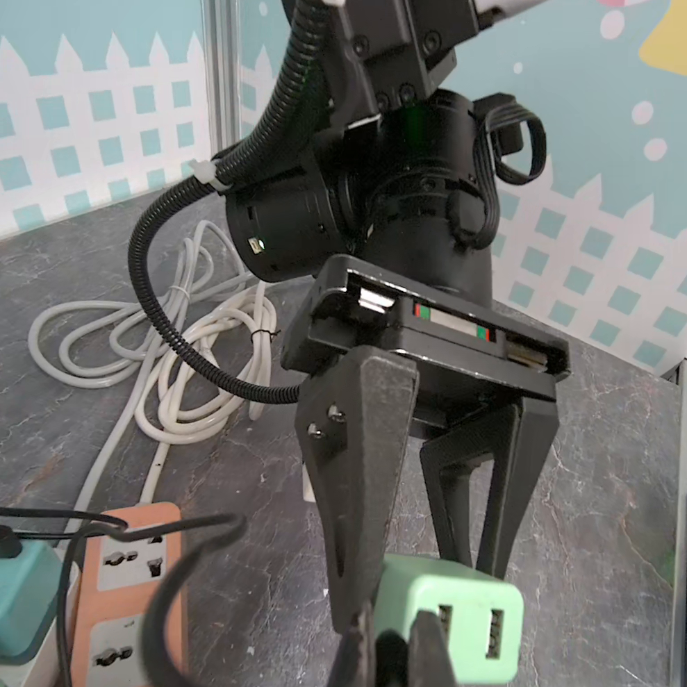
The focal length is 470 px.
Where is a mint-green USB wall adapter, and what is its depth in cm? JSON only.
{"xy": [476, 603], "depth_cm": 13.2}
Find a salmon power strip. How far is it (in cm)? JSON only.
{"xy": [122, 610], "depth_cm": 24.1}
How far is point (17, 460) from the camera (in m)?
0.32
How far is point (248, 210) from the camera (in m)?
0.22
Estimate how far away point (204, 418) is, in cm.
34.5
